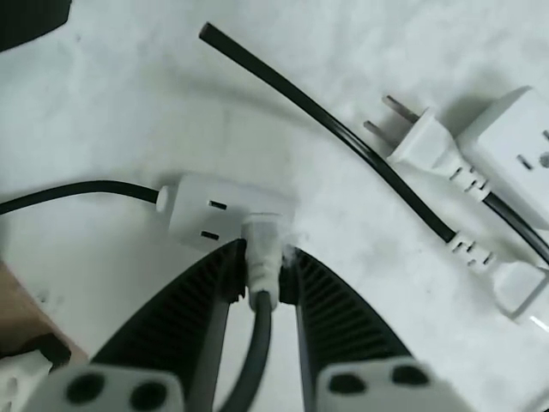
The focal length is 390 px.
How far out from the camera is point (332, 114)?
159mm

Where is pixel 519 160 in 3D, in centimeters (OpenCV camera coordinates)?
(8.2, -1.6, 13.4)

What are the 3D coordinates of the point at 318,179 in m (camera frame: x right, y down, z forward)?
(0.015, -0.011, 0.160)

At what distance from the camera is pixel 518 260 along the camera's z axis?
0.483 feet

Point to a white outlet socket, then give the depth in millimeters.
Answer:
(215,214), 158 millimeters

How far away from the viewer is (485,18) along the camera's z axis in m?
0.153

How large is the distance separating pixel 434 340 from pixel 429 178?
0.067 metres

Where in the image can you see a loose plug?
[418, 140]

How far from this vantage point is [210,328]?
96mm

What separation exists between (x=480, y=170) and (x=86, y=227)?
16.1cm

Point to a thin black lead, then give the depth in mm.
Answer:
(78, 188), 164 mm

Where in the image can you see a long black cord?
(319,118)

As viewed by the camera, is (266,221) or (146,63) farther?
(146,63)

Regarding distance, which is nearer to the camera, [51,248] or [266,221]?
[266,221]

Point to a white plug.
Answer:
(262, 234)

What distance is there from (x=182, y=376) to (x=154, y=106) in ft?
0.390

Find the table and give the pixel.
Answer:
[129,112]

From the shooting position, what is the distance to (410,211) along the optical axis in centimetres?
15.8

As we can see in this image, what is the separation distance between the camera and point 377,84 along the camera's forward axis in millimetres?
157

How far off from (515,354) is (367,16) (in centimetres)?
15.0

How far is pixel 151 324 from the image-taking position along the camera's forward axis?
94mm

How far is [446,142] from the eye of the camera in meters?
0.144
